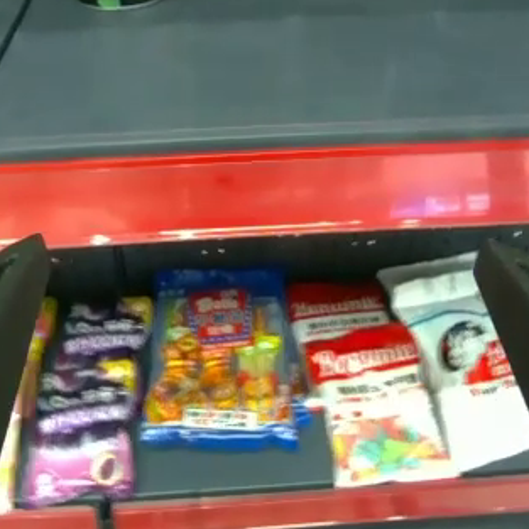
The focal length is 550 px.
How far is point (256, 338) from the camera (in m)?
0.63
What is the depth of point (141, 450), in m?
0.57
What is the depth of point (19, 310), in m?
0.11
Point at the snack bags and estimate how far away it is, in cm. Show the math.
Pixel: (217, 357)
Endpoints: (153, 355), (297, 363)
Size in pixels = sqrt((297 - 153)**2 + (363 - 355)**2) = 144 px
Real size ~ 16.2 cm
Depth = focal length * real size / size in pixels = 550 * 16.2 / 144 = 61.9 cm
